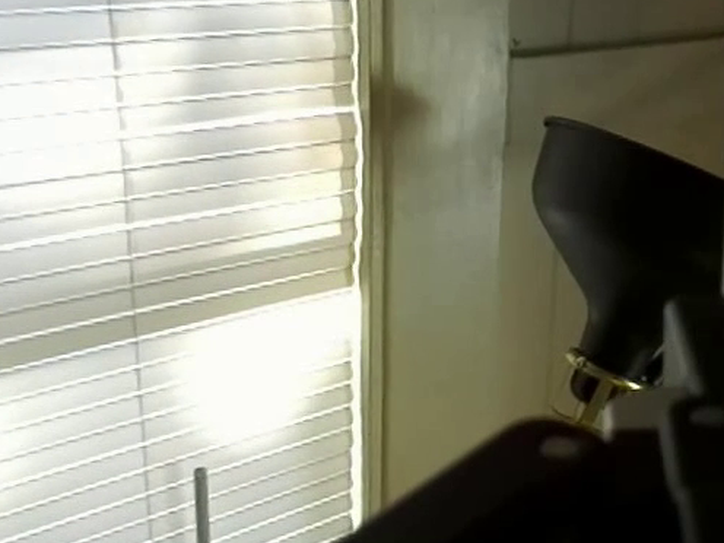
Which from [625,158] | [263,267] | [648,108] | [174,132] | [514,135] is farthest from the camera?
[648,108]

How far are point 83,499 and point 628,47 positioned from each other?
1.866 ft

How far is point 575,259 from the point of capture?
2.181ft

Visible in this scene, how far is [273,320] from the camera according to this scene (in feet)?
2.781

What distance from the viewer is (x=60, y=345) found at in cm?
76.5

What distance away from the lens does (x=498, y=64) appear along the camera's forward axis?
0.855 metres

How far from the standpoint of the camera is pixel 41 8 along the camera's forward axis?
2.266 feet

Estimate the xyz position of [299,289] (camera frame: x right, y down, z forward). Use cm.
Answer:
(-4.5, 1.4, 85.1)

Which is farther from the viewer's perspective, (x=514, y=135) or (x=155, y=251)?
(x=514, y=135)

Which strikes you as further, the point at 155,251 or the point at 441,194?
the point at 441,194

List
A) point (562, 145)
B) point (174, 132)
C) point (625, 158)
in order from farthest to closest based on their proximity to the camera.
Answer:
point (174, 132) > point (562, 145) > point (625, 158)

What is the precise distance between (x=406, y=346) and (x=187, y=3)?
335 mm

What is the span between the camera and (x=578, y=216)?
0.636 m

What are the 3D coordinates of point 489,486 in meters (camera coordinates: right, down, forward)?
(0.013, 0.022, 0.110)

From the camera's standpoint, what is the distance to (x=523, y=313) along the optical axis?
37.97 inches

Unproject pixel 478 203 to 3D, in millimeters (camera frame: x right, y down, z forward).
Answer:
(98, -57, 892)

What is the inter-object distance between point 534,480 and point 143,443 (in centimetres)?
74.0

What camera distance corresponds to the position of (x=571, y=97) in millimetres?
902

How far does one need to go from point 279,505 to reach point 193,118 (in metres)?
0.336

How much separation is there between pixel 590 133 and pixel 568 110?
0.306 m

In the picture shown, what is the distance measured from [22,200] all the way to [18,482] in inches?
7.78

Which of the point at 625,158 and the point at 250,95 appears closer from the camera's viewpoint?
the point at 625,158

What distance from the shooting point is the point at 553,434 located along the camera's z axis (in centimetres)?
11.8
